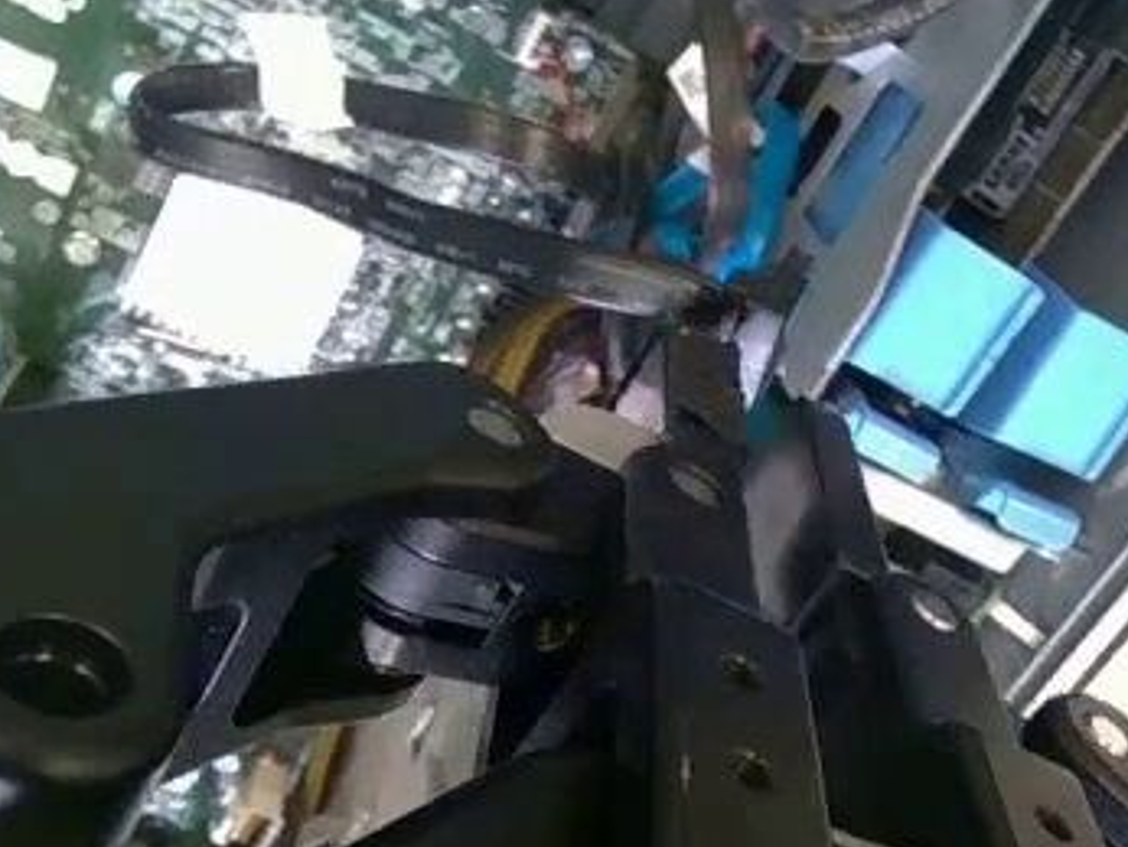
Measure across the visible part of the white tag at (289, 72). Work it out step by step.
Actual size ≈ 1.3 cm
Opposite edges: (259, 79), (339, 62)
Size in the image = √((339 − 259)² + (79 − 62)²) = 82 px
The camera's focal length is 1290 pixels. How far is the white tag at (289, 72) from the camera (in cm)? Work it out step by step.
Depth = focal length × actual size / size in the image = 1290 × 1.3 / 82 = 20.5 cm
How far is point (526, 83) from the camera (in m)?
0.31
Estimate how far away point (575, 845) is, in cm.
8.0
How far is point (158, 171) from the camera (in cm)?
30.0
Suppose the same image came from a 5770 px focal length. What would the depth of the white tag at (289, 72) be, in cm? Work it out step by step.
Depth = focal length × actual size / size in the image = 5770 × 1.3 / 82 = 91.5 cm
